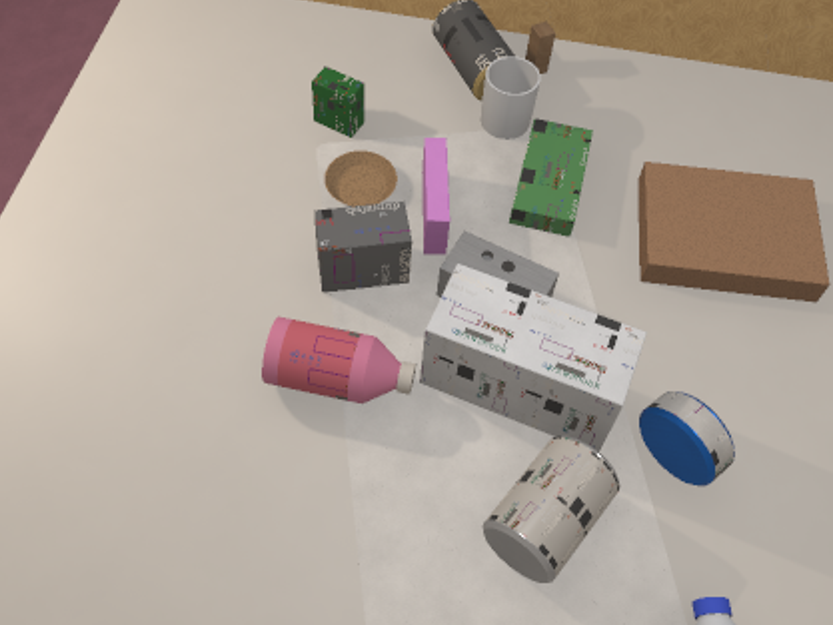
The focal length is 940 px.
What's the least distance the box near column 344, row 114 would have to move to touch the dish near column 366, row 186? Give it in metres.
0.03 meters
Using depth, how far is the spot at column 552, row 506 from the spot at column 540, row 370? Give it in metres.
0.12 meters
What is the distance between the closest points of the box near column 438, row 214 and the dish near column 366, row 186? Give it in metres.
0.03 meters
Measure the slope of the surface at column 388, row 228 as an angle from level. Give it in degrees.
0 degrees
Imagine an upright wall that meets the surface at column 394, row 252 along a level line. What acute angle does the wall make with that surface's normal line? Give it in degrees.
89 degrees
